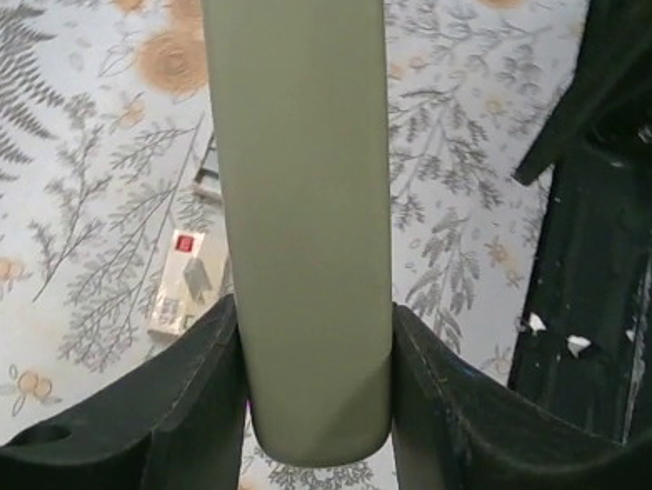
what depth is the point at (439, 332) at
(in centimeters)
Along the camera's viewing axis, the point at (439, 332) is 35.2 centimeters out.
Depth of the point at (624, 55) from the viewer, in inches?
The point at (624, 55) is at a depth of 5.4 inches.
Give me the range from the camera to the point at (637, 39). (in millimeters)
In this image, the depth of the point at (637, 39) is roughly 136 millimeters.
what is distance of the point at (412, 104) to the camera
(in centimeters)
The distance between the lens and the point at (412, 104) is 39.7 centimeters.
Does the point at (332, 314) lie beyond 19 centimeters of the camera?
No
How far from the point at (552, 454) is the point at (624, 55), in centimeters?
The estimated distance from the point at (552, 454) to the point at (624, 55) is 10.3 centimeters.
